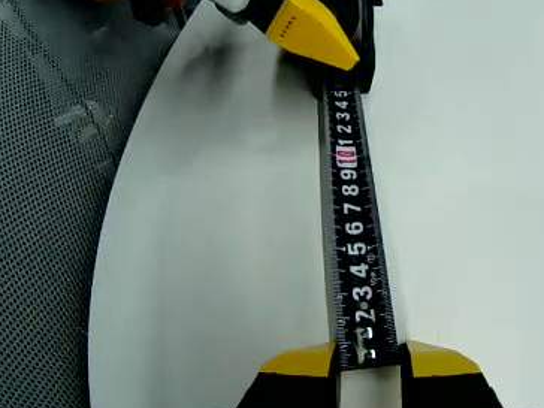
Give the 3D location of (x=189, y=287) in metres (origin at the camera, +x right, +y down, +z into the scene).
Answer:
(-0.045, 0.043, 0.159)

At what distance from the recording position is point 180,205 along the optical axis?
185 millimetres

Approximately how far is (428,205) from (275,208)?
7.8 cm

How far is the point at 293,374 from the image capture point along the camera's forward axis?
0.274 feet

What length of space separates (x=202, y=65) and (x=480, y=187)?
0.235m

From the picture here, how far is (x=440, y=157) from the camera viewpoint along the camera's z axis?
153 mm

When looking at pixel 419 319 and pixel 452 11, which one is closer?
pixel 419 319

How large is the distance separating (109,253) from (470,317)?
8.11 inches

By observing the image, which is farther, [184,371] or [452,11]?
[452,11]

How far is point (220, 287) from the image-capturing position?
0.507 ft

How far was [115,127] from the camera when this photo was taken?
252 mm

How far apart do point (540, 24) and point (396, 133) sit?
0.226m

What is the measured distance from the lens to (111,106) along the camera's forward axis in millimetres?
249

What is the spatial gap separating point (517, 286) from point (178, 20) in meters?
0.394

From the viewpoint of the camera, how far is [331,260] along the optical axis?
0.448ft

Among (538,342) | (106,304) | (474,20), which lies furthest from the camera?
(474,20)

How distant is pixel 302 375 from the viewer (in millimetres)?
82

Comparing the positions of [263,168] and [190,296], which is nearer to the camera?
[190,296]

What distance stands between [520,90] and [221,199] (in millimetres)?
211

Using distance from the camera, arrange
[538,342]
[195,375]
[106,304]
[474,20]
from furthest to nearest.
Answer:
[474,20]
[106,304]
[195,375]
[538,342]

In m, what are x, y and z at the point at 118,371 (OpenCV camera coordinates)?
(-0.094, 0.092, 0.148)

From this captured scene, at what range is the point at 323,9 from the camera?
14.4cm

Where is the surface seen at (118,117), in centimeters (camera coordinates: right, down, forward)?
(-14.3, -7.3, 25.6)
